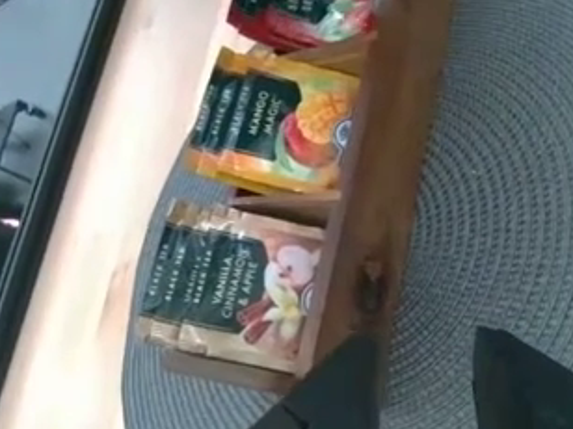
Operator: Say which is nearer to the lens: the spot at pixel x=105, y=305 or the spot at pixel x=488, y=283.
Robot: the spot at pixel x=488, y=283
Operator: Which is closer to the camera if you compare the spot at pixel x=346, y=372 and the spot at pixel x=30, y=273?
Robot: the spot at pixel x=346, y=372
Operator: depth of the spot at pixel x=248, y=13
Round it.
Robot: about 0.31 m
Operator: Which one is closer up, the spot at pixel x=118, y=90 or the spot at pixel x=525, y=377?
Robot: the spot at pixel x=525, y=377
